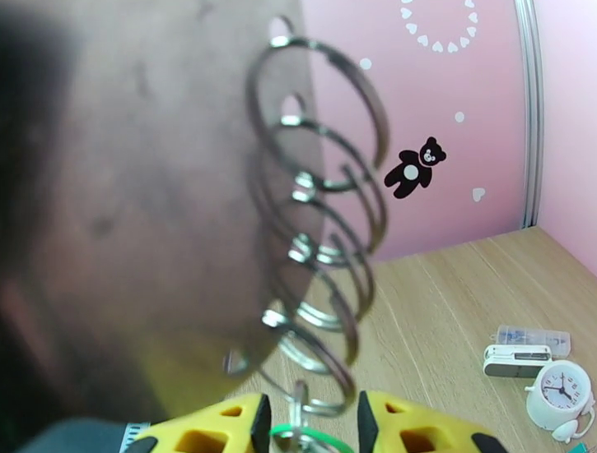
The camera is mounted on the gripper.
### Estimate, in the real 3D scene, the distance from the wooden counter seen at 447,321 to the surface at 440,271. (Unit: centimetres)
Just about 13.6cm.

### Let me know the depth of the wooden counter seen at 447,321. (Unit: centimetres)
That's 49.3cm.

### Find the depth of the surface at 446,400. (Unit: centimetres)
Depth: 36.6cm.

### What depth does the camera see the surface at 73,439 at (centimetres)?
Around 35.8cm.

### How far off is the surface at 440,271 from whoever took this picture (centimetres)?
60.9cm, roughly.

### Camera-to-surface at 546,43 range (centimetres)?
50.5cm, roughly.

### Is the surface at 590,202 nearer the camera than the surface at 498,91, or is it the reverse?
It's the surface at 590,202.

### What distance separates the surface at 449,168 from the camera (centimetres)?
The surface at 449,168 sits about 67.8cm away.

